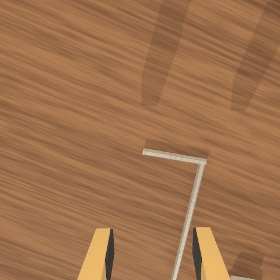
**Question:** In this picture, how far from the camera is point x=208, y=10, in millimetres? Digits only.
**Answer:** 120

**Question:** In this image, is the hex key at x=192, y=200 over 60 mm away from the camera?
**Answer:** Yes.

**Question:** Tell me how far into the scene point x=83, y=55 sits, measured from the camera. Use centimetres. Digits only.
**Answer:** 13

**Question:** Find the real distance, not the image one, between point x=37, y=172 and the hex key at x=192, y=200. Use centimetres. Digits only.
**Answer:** 7

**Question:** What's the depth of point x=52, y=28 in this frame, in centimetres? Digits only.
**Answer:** 13

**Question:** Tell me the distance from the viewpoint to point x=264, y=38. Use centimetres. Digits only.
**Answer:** 12

